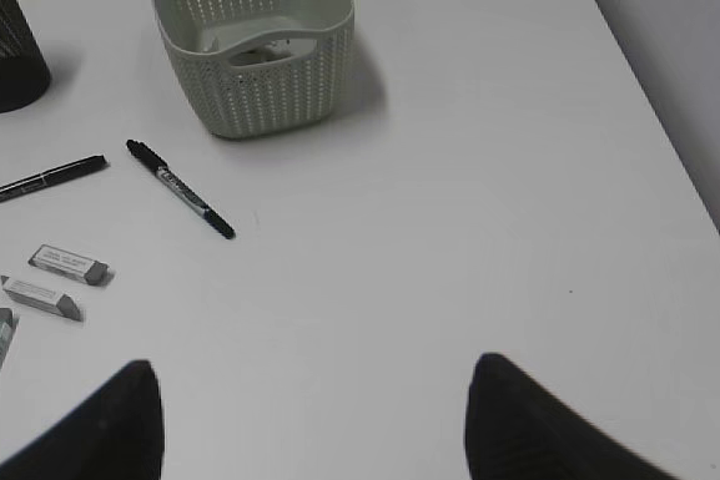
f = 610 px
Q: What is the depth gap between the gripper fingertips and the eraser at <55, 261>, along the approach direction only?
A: I'd say 30.8 centimeters.
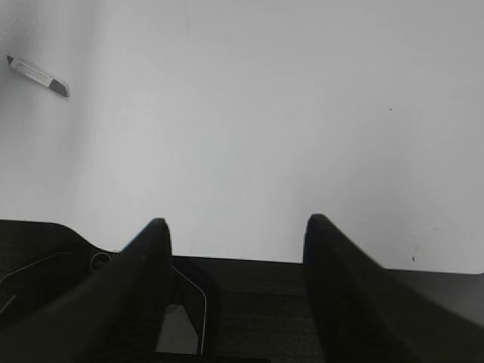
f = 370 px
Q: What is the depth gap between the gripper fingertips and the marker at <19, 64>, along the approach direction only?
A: I'd say 28.2 centimeters.
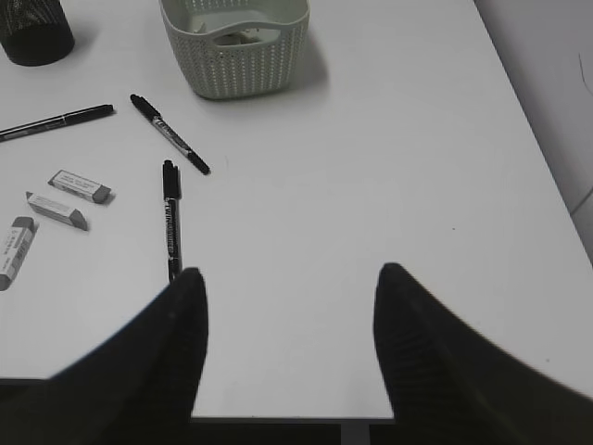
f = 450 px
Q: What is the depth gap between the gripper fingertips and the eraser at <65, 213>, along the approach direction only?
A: I'd say 26.3 centimeters.
